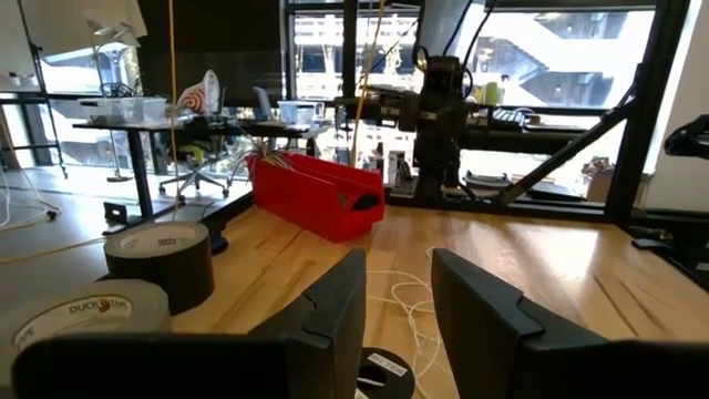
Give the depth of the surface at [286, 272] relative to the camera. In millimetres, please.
It's roughly 492 mm from the lens.

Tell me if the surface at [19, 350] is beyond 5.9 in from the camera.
yes

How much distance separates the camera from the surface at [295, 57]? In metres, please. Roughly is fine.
Roughly 3.10 m.

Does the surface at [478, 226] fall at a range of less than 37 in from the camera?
yes

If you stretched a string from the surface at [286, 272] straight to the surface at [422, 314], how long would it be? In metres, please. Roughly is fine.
About 0.20 m, straight-line.

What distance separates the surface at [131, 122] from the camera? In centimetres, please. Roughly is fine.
Depth: 236 cm.

